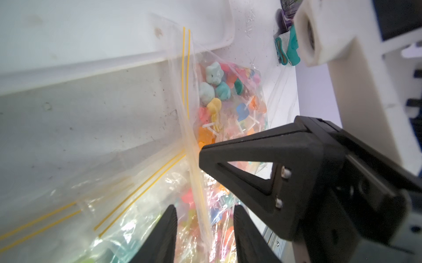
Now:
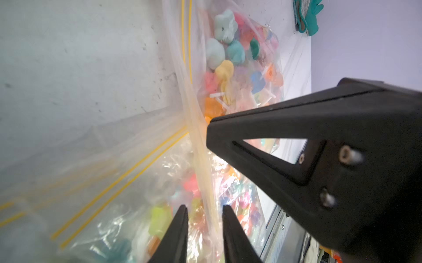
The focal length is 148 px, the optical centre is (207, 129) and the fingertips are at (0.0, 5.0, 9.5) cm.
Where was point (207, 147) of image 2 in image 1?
[199, 167]
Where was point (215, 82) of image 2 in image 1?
[207, 115]
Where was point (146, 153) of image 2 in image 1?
[154, 171]
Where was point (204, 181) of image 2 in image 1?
[197, 194]
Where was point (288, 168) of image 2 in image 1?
[260, 182]
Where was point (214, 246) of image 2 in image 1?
[207, 252]
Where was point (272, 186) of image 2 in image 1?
[246, 196]
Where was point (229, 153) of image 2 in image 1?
[215, 172]
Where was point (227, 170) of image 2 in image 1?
[217, 185]
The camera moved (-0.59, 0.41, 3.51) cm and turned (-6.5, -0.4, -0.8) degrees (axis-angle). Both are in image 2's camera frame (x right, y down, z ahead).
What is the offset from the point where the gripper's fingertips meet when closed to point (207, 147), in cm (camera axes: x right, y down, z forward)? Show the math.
In image 1: (199, 167)
Lens distortion: small
Without the rotation = (199, 167) rotated by (6.5, 0.4, 0.8) degrees = (200, 149)
Shift in x = 200 - 207 = -7 px, too small to triangulate
Estimated depth ~ 9.3 cm
Right of the camera = (x - centre x) * depth / focal length = (207 - 207) * 9.3 / 148 = 0.0 cm
Down from the camera = (y - centre y) * depth / focal length = (147 - 129) * 9.3 / 148 = 1.1 cm
Offset = (right, down, depth) - fingertips = (0.0, 1.1, 9.3) - (0.0, 5.0, 9.5) = (0.0, -3.9, -0.2) cm
If I closed now, would that point be between the fingertips? no
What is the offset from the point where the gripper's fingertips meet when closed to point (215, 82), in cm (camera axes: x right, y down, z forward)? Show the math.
In image 1: (207, 115)
Lens distortion: small, but non-square pixels can throw off triangulation
Estimated depth ~ 13.1 cm
Right of the camera ~ 0.7 cm
Down from the camera ~ -3.9 cm
Offset = (right, down, depth) - fingertips = (0.7, -3.9, 13.1) - (0.0, 5.0, 9.5) = (0.7, -8.9, 3.6) cm
If I closed now, would that point be between the fingertips? no
